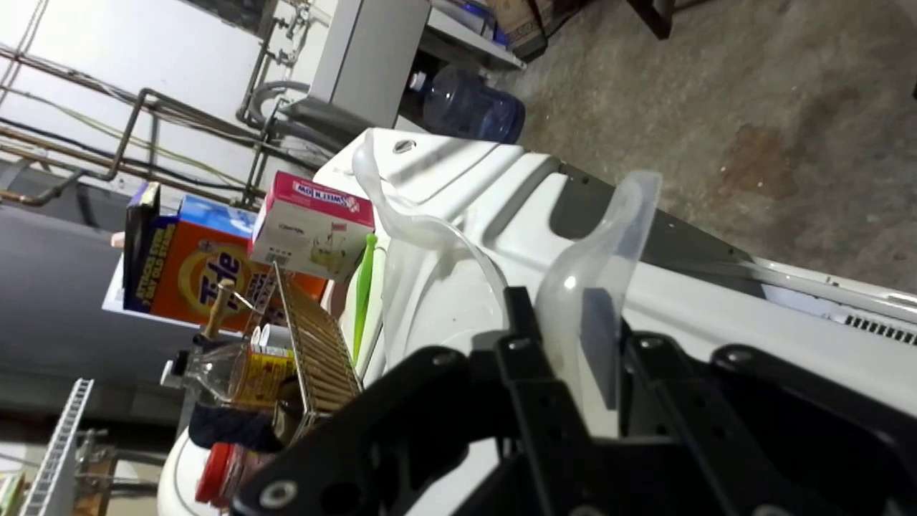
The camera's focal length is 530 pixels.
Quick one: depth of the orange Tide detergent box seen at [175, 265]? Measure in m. Approximately 0.812 m.
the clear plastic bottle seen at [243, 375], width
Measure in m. Approximately 0.073 m.
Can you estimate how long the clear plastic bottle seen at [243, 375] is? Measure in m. Approximately 0.132 m.
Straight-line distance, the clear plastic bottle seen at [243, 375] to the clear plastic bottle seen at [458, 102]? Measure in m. Approximately 1.901 m.
